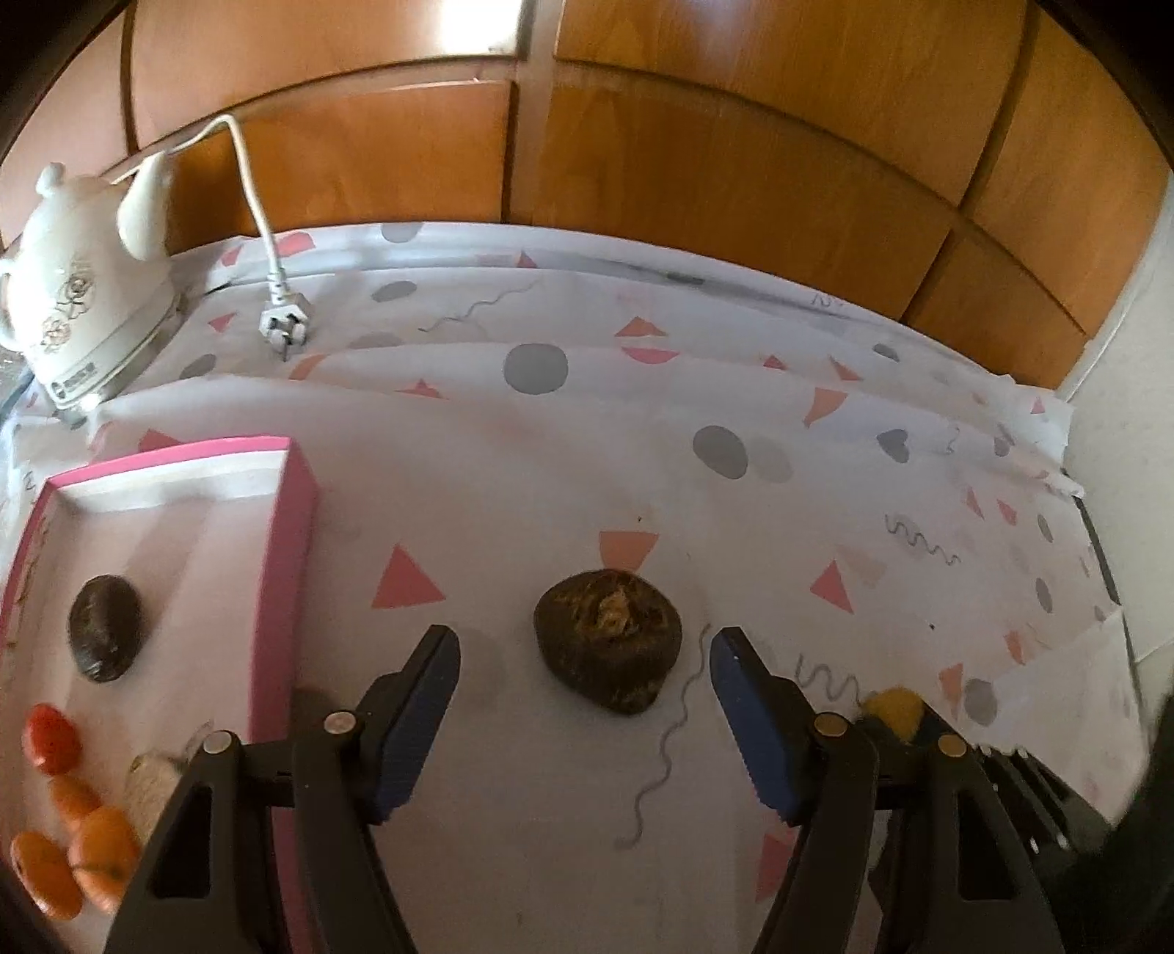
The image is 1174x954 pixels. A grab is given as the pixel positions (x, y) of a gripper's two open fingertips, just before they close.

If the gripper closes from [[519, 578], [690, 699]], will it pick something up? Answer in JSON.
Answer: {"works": true}

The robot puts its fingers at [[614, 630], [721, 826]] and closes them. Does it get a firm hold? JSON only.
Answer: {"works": false, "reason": "finger_hits_object"}

